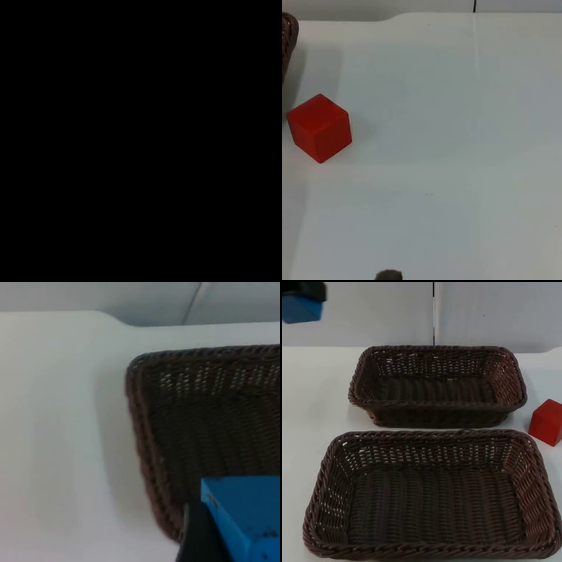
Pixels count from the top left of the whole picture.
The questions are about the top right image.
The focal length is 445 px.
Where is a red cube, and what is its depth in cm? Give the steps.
Position in the image: (320, 127)
Edges: (306, 101), (336, 153)
Size in the image = √((336 - 306)² + (153 - 101)²) = 60 px
Actual size ≈ 6.7 cm
Depth = focal length · actual size / size in the image = 445 · 6.7 / 60 = 49.7 cm
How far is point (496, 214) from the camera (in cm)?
47.0
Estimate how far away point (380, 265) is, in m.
0.431
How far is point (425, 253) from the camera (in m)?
0.440
